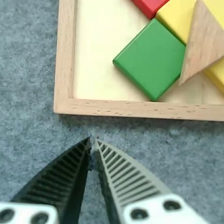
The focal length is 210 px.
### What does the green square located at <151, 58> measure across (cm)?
3.5 centimetres.

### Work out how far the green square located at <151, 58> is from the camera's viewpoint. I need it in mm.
119 millimetres.

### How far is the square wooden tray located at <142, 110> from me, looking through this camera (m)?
0.122 metres.

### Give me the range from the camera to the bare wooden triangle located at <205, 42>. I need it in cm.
10.9 centimetres.

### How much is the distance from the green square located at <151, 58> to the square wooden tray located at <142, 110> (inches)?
1.2 inches.

